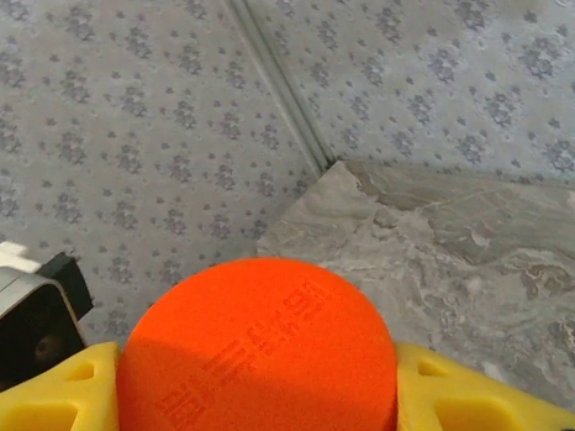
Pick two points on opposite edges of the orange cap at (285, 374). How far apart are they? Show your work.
Actual span: about 4.6 cm
Edge pixels: (119, 374), (395, 374)
Span in pixels = 395 - 119 = 276 px
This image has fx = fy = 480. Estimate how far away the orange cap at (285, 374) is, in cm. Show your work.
Depth = focal length * actual span / span in pixels = 480 * 4.6 / 276 = 8.0 cm
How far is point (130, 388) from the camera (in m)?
0.080
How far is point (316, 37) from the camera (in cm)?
73.8
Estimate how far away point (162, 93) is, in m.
0.752
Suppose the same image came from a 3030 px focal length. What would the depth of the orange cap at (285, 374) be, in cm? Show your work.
Depth = focal length * actual span / span in pixels = 3030 * 4.6 / 276 = 50.5 cm
